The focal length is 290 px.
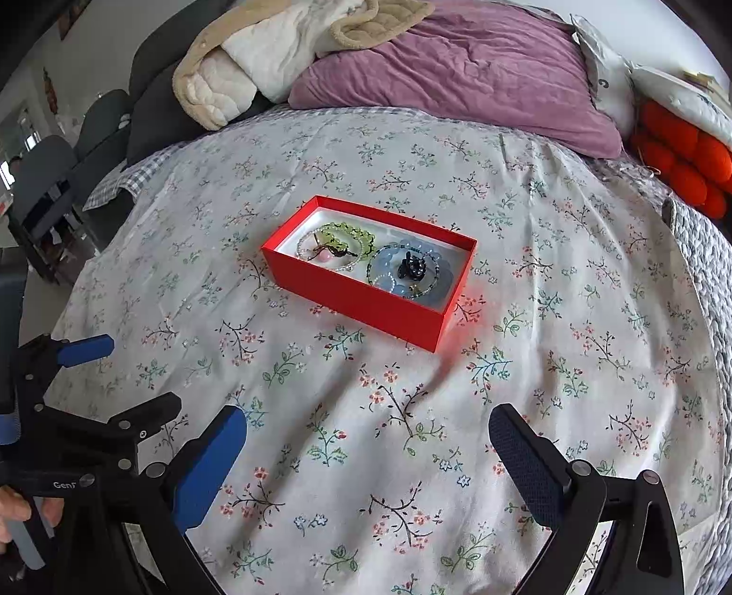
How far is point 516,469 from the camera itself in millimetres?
74

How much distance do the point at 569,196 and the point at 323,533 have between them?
478mm

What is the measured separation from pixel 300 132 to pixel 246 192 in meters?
0.166

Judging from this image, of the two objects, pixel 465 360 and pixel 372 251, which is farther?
pixel 372 251

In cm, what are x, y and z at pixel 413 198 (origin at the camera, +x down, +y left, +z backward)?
(-13.0, -6.2, -36.3)

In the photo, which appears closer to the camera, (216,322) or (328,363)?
(328,363)

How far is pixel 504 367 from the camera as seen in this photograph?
219mm

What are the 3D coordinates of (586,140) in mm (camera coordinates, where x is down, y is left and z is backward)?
(-368, -487, -444)

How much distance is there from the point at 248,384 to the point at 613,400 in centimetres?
33.2

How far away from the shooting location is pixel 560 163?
36.3 centimetres

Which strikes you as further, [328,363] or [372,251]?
[372,251]

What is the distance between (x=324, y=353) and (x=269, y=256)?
10.6 cm

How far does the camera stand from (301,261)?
0.800 feet

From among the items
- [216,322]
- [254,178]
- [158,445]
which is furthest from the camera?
[254,178]

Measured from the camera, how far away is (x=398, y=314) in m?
0.226

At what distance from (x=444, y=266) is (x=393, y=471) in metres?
0.170

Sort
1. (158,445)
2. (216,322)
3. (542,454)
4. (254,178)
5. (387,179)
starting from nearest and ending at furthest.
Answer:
1. (542,454)
2. (158,445)
3. (216,322)
4. (387,179)
5. (254,178)

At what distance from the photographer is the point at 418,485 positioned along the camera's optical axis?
166 mm

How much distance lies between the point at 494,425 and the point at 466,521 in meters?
0.117

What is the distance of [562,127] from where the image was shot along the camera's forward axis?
45.2cm

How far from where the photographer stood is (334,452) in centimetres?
19.0

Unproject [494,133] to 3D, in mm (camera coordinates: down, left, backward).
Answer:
(-307, -232, -439)

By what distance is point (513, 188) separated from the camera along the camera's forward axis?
13.95 inches
